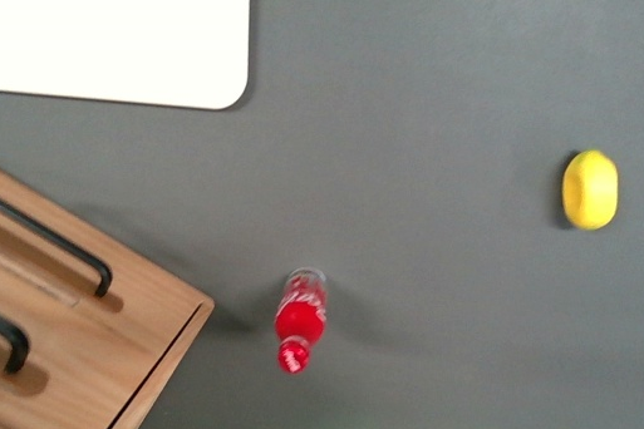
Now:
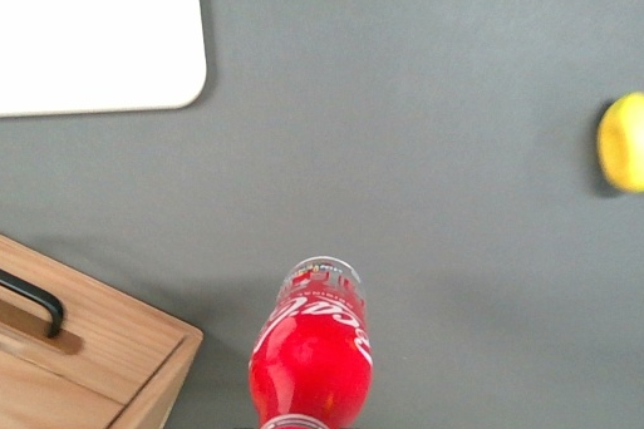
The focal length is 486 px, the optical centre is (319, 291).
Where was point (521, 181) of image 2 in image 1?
[496, 207]
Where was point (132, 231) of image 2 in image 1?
[163, 209]
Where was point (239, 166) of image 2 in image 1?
[263, 165]
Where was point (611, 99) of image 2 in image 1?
[577, 151]
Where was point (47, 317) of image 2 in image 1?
[97, 280]
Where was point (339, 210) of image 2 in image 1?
[343, 212]
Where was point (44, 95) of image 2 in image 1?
[101, 84]
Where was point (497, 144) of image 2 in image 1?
[481, 175]
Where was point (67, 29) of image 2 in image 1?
[129, 30]
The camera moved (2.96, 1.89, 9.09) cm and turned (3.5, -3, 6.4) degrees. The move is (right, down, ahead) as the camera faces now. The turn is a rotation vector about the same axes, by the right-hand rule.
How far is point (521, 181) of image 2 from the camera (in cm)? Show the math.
Same point in image 1: (496, 207)
Lens distortion: small
Corrected for the turn = (496, 207) rotated by (-3.5, 3, -6.4) degrees = (514, 215)
Shift in y = 215 - 181 = 34 px
Pixels from centre = 215 - 291 = -76 px
Depth = (focal length · move down - pixels from centre · move ahead) / shift = (486 · 1.89 - (-76) · 9.09) / 34 = (918.54 - (-690.84)) / 34 = 1609.38 / 34 = 47.3 cm
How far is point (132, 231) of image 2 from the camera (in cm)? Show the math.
Same point in image 1: (163, 209)
Lens distortion: small
Corrected for the turn = (163, 209) rotated by (-3.5, 3, -6.4) degrees = (185, 256)
Shift in x = 185 - 132 = 53 px
Pixels from centre = 185 - 319 = -134 px
Depth = (focal length · move right - pixels from centre · move ahead) / shift = (486 · 2.96 - (-134) · 9.09) / 53 = (1438.56 - (-1218.06)) / 53 = 2656.62 / 53 = 50.1 cm
